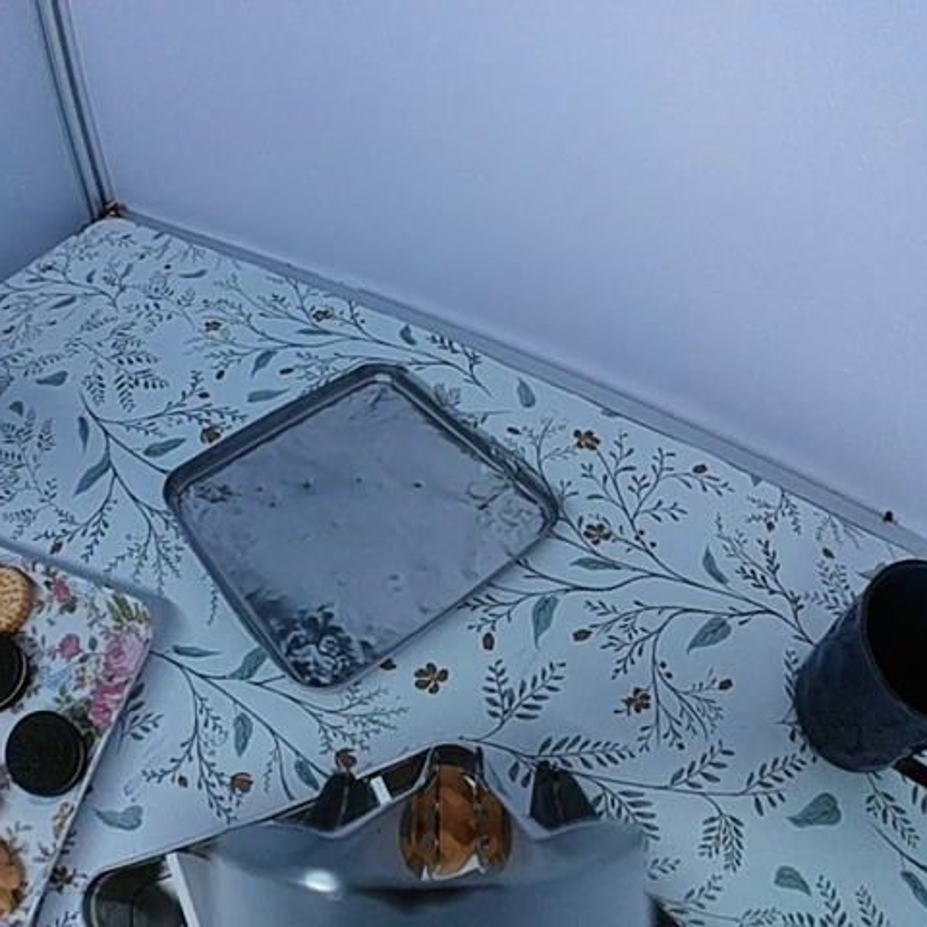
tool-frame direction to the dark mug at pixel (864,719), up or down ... down
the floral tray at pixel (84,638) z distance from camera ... 326 millimeters
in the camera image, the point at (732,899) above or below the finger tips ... below
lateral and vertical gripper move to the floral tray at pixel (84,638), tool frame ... left: 205 millimeters and down: 143 millimeters
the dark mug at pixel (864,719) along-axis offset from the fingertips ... 107 millimeters
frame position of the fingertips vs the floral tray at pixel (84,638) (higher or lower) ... lower
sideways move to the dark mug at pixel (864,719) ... right: 192 millimeters
